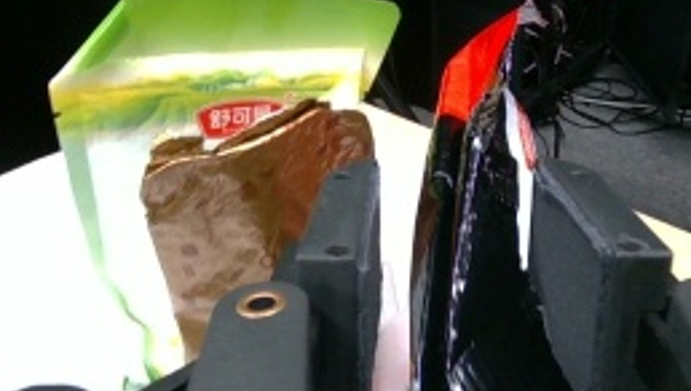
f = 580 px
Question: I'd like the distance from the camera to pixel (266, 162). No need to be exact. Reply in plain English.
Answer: Its depth is about 182 mm.

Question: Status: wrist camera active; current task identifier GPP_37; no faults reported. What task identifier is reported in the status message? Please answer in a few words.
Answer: GPP_37

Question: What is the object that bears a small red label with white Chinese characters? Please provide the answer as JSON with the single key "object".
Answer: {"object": "bag"}

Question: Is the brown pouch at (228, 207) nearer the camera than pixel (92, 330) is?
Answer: yep

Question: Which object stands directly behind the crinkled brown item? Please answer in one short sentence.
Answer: A green and white bag stands behind the crinkled brown item.

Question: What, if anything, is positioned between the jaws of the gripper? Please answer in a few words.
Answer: A black and red package

